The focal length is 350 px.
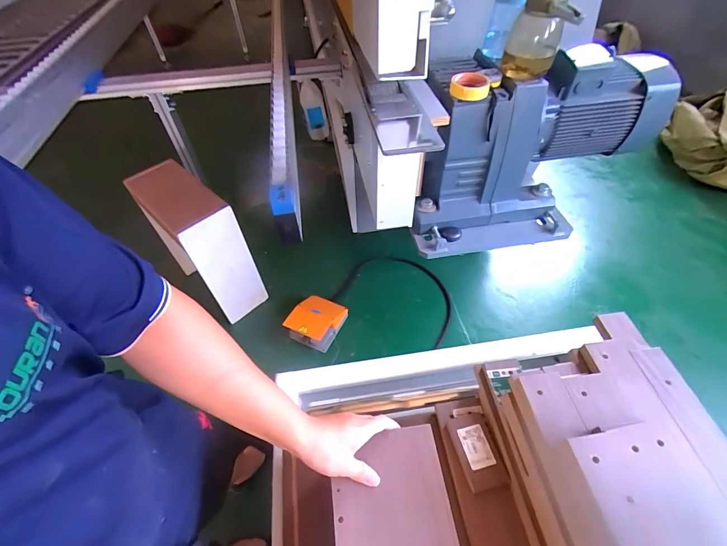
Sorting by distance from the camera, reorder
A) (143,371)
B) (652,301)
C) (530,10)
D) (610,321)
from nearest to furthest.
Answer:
(143,371) < (610,321) < (530,10) < (652,301)

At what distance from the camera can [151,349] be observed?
0.354m

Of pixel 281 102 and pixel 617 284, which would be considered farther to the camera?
pixel 617 284

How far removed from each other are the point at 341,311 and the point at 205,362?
1.076 metres

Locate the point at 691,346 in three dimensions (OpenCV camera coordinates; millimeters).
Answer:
(1422, 316, 1507)

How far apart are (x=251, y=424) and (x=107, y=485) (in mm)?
148

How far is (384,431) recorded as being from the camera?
49.9 cm

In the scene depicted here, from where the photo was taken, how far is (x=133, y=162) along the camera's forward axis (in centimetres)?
166.3

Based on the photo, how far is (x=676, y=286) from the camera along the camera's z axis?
1.674 metres

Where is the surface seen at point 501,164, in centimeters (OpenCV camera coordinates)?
(39.6, -31.0, 99.4)

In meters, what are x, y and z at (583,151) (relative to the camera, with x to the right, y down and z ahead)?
(0.673, -0.372, 1.063)

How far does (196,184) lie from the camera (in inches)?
50.81

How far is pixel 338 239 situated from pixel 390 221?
72.4cm

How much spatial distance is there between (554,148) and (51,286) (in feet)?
3.901

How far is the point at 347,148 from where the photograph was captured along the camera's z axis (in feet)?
4.333

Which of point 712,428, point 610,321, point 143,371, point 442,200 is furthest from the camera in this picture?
point 442,200

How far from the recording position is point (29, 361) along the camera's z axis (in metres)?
0.200

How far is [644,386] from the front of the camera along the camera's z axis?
48.5 cm

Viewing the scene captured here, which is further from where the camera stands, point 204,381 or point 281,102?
point 281,102

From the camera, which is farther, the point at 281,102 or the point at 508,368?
the point at 281,102

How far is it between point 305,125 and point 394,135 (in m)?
1.275

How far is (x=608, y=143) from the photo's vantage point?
1041mm

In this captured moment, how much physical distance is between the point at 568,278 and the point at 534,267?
0.548 feet
